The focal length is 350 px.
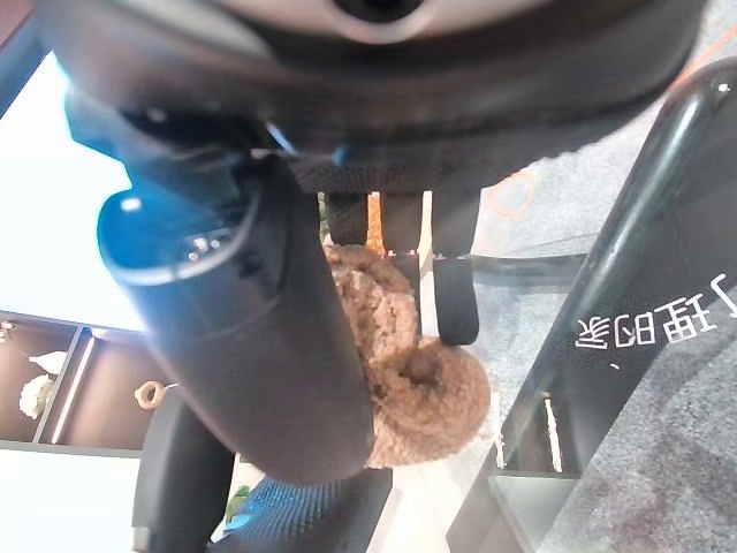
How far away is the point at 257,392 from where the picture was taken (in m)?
0.068

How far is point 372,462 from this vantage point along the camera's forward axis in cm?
10.0

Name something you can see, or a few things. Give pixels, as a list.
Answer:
- cloth [403,369]

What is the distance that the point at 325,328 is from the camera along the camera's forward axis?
7.0 centimetres

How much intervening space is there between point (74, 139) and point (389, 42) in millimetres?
47

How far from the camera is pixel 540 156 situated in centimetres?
6.1

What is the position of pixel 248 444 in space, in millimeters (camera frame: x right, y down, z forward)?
(-27, 36, 78)

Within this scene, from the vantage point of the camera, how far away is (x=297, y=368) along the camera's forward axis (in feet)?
0.225

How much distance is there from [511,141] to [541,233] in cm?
74.0

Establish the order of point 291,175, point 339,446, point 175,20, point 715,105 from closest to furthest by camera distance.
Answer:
1. point 175,20
2. point 291,175
3. point 339,446
4. point 715,105

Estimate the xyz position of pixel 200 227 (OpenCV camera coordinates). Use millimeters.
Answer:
(-25, -9, 52)

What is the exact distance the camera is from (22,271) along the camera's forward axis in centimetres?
103.8

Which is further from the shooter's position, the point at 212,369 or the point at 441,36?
the point at 212,369

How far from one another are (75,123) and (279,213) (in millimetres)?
30

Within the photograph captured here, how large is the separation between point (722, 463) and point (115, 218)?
11.94 inches

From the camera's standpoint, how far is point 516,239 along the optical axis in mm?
764

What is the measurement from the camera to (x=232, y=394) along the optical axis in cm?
6.7

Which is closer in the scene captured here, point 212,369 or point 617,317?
point 212,369
